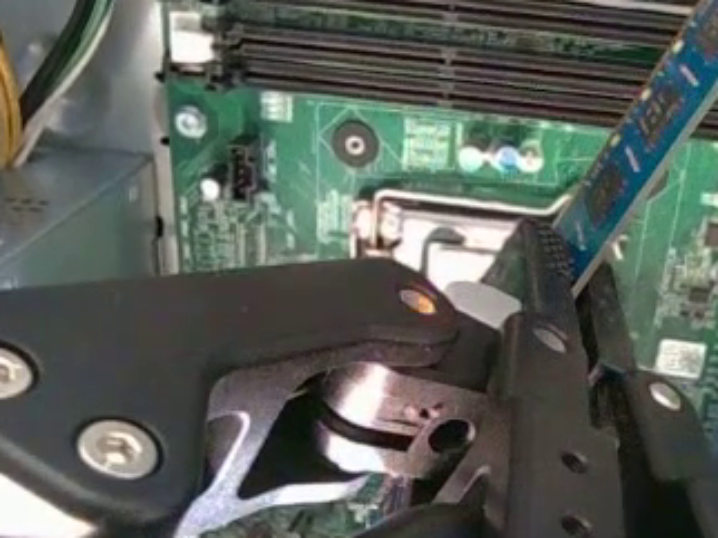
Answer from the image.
**What's the distance from my viewpoint to the spot at pixel (148, 527)?**
The camera is 7.0 cm from the spot at pixel (148, 527).

**What's the distance from my viewpoint to the spot at pixel (110, 512)?**
The camera is 6.9 cm from the spot at pixel (110, 512).

**What's the distance from my viewpoint to the spot at pixel (609, 521)?**
The camera is 8.3 cm from the spot at pixel (609, 521).

**What's the distance from my viewpoint to the spot at pixel (244, 465)?**
The camera is 10.1 cm from the spot at pixel (244, 465).

**What's the distance from my viewpoint to the spot at pixel (583, 407)?**
The camera is 10.3 cm from the spot at pixel (583, 407).

**What's the distance from my viewpoint to the spot at pixel (583, 112)?**
The camera is 21.7 cm from the spot at pixel (583, 112).

